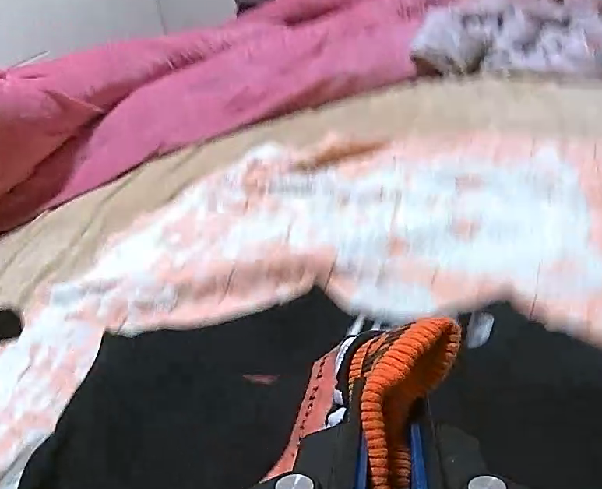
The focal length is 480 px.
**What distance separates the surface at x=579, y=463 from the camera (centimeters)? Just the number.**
18.5

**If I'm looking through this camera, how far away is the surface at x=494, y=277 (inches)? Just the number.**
13.4

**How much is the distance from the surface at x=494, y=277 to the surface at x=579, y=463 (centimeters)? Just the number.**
17.7

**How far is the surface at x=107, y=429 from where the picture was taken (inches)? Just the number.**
10.8

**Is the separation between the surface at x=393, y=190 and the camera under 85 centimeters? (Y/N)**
Y

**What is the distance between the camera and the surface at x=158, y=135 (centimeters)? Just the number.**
87.7

